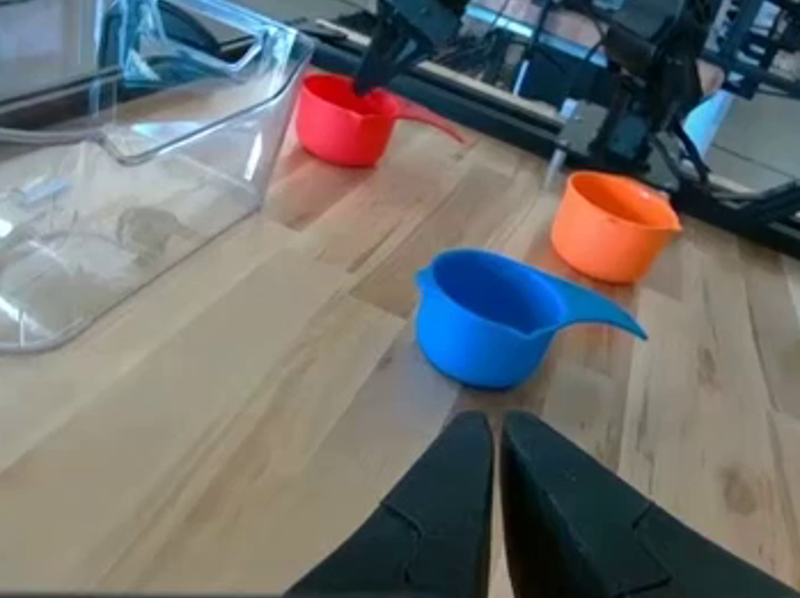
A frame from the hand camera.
1. Name the object, the teal handle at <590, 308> or the orange cup at <615, 227>, that is farther from the gripper's fingertips. Answer in JSON.
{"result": "orange cup"}
2. How must the orange cup at <615, 227> translate in the camera frame (left/right, up/down, forward/back) to arrive where the blue cup at <523, 303> is? Use millimetres. Positive means right and up and forward. Answer in JSON.
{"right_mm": -73, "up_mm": -53, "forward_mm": -86}
